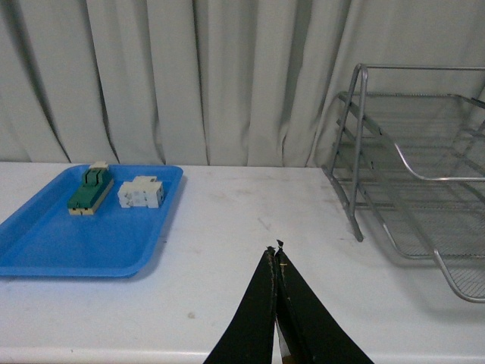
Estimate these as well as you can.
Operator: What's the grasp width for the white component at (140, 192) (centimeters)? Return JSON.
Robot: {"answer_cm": 8}
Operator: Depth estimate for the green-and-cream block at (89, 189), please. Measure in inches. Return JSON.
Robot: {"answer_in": 23}
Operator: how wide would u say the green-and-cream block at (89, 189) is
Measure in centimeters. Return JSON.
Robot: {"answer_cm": 5}
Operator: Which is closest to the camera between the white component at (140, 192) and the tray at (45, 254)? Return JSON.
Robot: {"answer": "tray"}
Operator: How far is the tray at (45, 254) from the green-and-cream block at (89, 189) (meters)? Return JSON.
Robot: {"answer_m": 0.15}
